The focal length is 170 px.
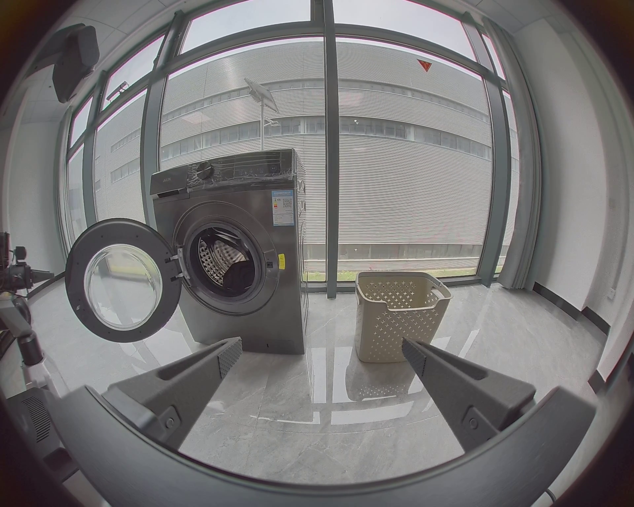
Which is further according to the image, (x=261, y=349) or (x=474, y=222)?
(x=474, y=222)

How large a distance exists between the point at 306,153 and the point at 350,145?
0.287 m

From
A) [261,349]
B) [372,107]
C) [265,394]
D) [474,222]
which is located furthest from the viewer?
[474,222]

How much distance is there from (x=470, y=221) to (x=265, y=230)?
1.552 m

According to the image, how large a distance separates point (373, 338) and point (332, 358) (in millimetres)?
227

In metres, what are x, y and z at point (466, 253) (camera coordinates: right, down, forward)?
(1.298, -0.004, 1.214)

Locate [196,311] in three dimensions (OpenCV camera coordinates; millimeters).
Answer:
(-539, 259, 643)

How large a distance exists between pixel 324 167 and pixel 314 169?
61mm

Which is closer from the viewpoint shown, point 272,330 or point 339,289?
point 272,330

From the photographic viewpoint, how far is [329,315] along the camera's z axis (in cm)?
100.3

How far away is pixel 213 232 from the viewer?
0.563 meters

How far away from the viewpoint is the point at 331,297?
1186mm

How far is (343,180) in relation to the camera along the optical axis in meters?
1.037

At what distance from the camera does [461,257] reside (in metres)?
1.228

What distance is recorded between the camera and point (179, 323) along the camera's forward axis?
0.839 meters

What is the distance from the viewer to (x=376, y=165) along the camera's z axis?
1002 mm

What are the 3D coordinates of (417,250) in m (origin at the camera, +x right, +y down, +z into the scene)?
(0.760, -0.026, 1.204)

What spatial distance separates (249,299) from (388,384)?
0.645m

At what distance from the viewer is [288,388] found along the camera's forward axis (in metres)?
0.557

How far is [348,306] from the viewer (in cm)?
108.5

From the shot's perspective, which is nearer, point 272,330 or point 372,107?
point 272,330

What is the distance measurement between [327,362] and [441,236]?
1202 millimetres

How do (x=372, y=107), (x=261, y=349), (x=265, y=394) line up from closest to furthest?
(x=265, y=394) → (x=261, y=349) → (x=372, y=107)
